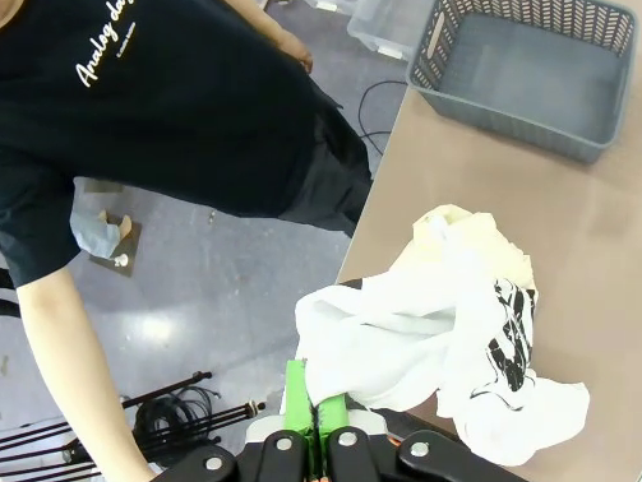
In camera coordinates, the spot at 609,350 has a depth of 56.9 cm.
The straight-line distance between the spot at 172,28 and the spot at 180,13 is 2.7 cm.
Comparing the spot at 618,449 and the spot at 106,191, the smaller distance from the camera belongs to the spot at 618,449.
